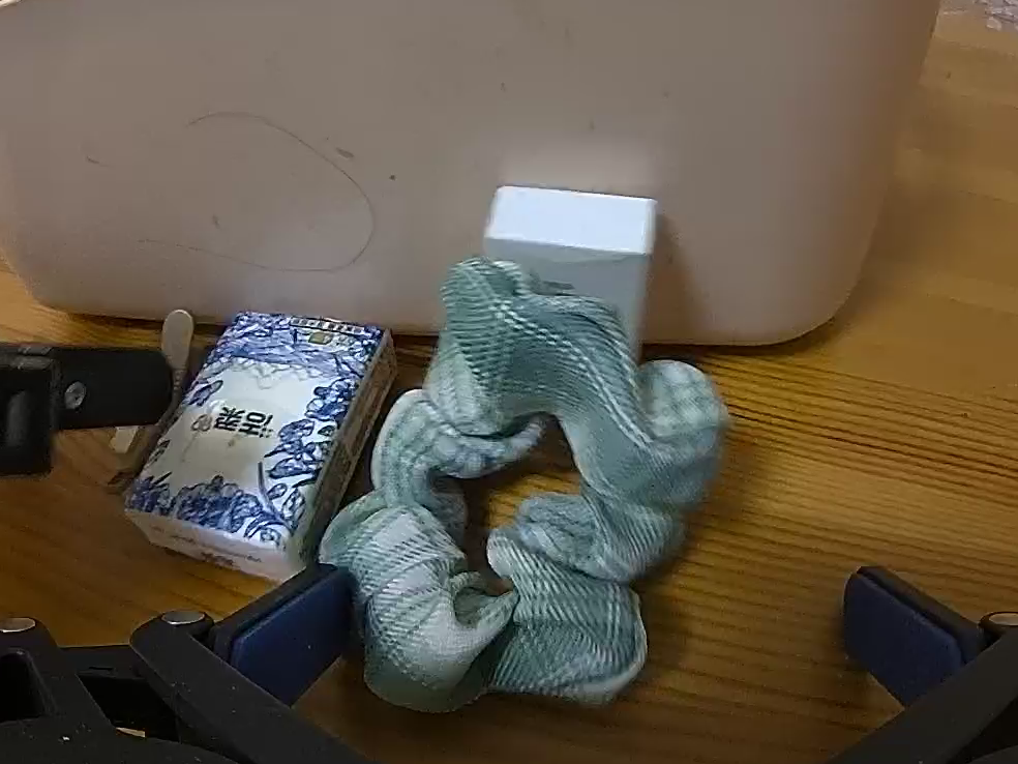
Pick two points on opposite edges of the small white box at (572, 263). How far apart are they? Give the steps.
True span ~ 3.2 cm
Endpoints: (484, 252), (647, 274)
Span in pixels = sqrt((647 - 484)**2 + (274 - 252)**2) = 164 px
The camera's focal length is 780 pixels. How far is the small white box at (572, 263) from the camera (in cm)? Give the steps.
Depth = focal length * true span / span in pixels = 780 * 3.2 / 164 = 15.2 cm
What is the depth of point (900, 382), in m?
0.200
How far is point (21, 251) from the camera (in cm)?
19.2
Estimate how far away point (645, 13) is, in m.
0.120
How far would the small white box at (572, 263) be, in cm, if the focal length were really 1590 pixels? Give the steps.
Depth = focal length * true span / span in pixels = 1590 * 3.2 / 164 = 31.0 cm
